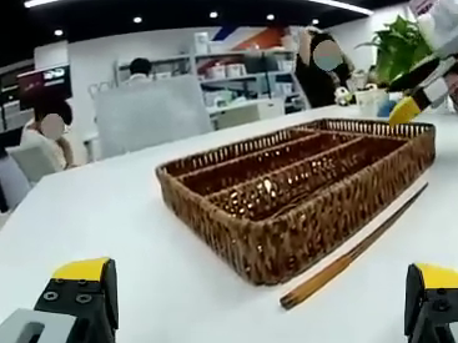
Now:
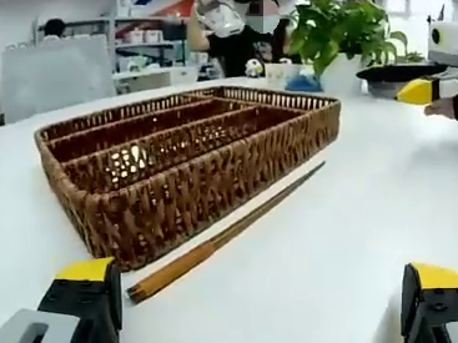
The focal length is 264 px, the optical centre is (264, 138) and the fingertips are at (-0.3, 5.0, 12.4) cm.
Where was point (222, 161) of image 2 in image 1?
[353, 188]
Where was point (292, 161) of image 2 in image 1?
[401, 185]
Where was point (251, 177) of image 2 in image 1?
[372, 201]
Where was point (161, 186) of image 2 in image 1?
[311, 211]
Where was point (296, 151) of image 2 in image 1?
[404, 176]
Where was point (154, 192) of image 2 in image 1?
[306, 217]
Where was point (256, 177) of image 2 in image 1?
[375, 201]
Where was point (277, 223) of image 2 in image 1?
[393, 242]
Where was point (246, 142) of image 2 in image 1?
[369, 171]
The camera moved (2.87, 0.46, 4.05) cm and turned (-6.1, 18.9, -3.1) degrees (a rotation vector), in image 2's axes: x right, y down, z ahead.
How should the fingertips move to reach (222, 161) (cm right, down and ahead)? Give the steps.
Match in image 1: (353, 188)
Lens distortion: too large to triangulate
Estimated depth ~ 17.9 cm
Right of the camera = (x - centre x) * depth / focal length = (222 - 264) * 17.9 / 264 = -2.8 cm
Down from the camera = (y - centre y) * depth / focal length = (161 - 138) * 17.9 / 264 = 1.6 cm
From the fingertips = (right, down, depth) - fingertips = (-2.8, 1.6, 17.9) - (-0.3, 5.0, 12.4) = (-2.5, -3.4, 5.5) cm
Is that point where the fingertips would close? no
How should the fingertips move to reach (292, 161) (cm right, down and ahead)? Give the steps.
Match in image 1: (401, 185)
Lens distortion: too large to triangulate
Estimated depth ~ 26.4 cm
Right of the camera = (x - centre x) * depth / focal length = (292 - 264) * 26.4 / 264 = 2.8 cm
Down from the camera = (y - centre y) * depth / focal length = (161 - 138) * 26.4 / 264 = 2.3 cm
From the fingertips = (right, down, depth) - fingertips = (2.8, 2.3, 26.4) - (-0.3, 5.0, 12.4) = (3.1, -2.7, 14.0) cm
Is that point where the fingertips would close? no
